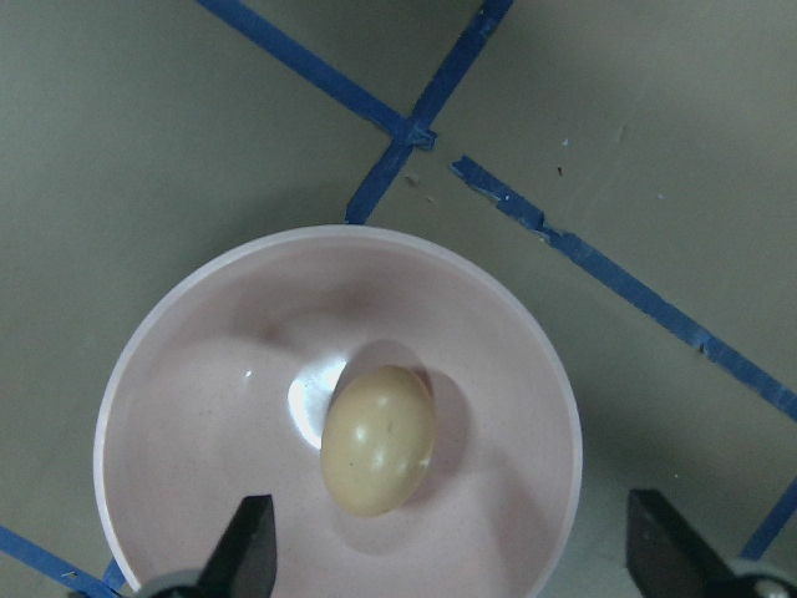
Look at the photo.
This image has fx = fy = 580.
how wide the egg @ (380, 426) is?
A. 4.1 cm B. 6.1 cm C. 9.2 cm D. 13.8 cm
A
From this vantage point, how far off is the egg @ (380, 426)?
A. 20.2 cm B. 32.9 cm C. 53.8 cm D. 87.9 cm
A
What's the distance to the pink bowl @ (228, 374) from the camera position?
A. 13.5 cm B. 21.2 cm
B
